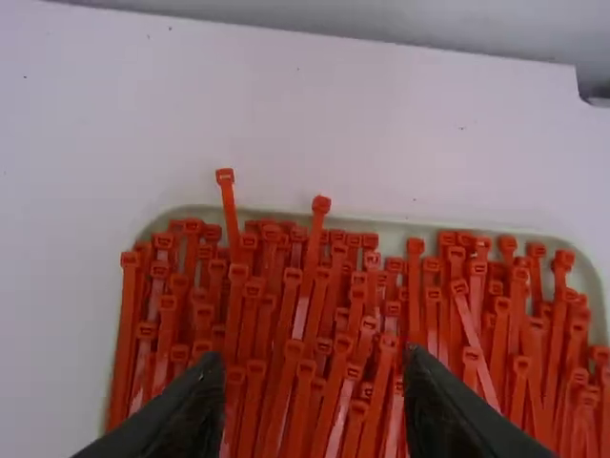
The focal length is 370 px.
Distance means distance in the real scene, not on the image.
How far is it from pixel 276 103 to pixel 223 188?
0.239ft

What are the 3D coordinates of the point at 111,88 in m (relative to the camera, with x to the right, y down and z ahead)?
(-0.123, -0.088, 0.224)

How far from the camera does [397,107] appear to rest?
0.792 feet

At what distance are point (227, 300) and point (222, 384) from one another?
100 mm

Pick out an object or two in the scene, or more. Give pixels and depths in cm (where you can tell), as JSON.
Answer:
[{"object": "tray", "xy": [381, 224], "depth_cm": 21.4}, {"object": "cable ties", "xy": [335, 325]}]

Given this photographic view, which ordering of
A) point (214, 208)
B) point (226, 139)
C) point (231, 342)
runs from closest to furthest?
point (231, 342)
point (214, 208)
point (226, 139)

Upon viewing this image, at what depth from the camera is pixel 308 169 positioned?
0.735 ft

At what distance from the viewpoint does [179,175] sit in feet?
0.704

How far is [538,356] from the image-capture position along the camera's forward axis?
0.644 ft

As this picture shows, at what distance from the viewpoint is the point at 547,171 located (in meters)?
0.241

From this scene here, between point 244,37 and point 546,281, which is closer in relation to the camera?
point 546,281

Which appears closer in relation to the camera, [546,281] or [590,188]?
[546,281]

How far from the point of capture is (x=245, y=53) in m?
0.240

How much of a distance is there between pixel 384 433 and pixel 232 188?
0.476 ft

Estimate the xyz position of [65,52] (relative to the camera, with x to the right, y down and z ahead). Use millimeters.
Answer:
(-153, -111, 227)

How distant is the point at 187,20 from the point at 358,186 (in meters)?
0.158

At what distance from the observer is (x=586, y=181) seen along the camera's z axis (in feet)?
0.793

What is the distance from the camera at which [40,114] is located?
0.215 m
